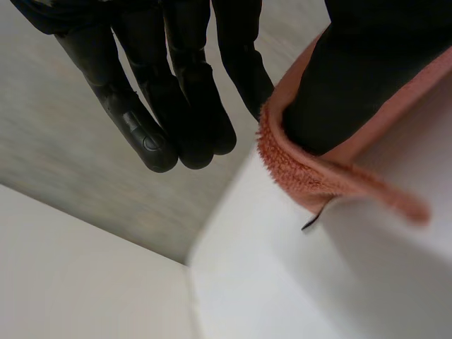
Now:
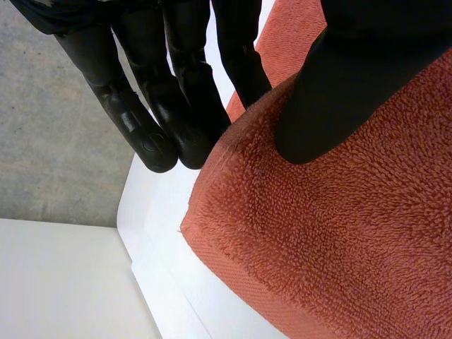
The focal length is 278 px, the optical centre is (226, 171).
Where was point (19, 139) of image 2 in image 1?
[141, 176]
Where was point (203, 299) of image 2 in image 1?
out of view
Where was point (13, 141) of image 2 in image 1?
[137, 177]
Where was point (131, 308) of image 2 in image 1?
out of view
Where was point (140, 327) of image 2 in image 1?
out of view
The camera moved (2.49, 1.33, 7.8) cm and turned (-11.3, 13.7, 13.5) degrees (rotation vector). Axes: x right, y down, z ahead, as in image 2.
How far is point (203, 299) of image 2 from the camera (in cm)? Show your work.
Same point in image 1: out of view, so can't triangulate
Estimated depth ≈ 32.5 cm
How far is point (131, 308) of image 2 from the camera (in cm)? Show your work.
Same point in image 1: out of view, so can't triangulate
Estimated depth ≈ 41.6 cm
